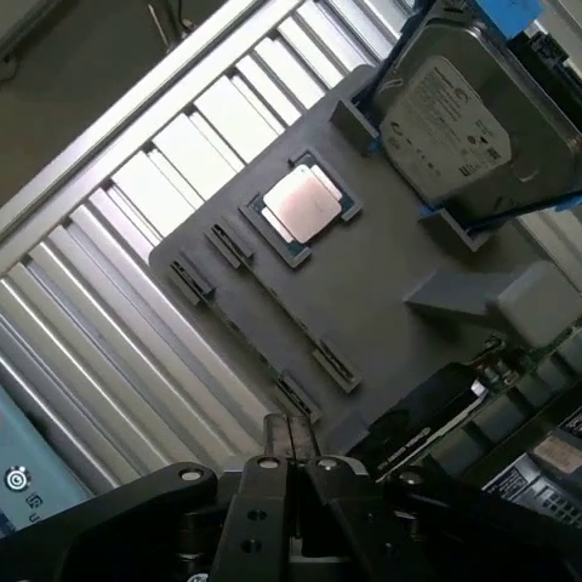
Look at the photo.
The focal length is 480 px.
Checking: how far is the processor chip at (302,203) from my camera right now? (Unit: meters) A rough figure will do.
Around 0.32 meters.
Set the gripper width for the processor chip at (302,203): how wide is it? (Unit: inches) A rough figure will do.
I'd estimate 2 inches.
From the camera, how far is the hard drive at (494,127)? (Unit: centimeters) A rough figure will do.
It's about 21 centimeters away.
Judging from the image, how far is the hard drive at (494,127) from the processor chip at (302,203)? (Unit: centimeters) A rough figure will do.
Approximately 13 centimeters.
